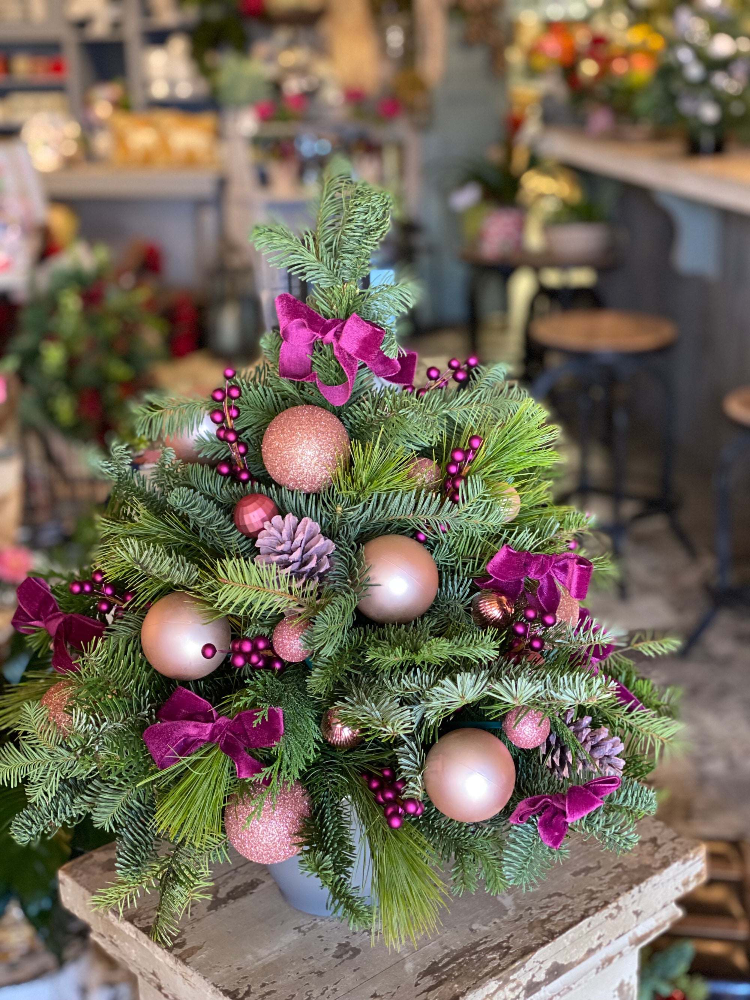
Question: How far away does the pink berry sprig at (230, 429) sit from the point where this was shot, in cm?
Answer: 111.1 centimetres.

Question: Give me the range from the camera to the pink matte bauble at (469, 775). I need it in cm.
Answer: 102.6 centimetres.

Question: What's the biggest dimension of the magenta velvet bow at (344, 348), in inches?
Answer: 3.8 inches.

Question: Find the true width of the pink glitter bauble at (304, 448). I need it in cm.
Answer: 5.8 centimetres.

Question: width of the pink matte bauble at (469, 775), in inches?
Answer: 2.4 inches.

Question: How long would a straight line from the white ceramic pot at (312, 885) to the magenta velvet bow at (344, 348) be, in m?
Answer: 0.373 metres.

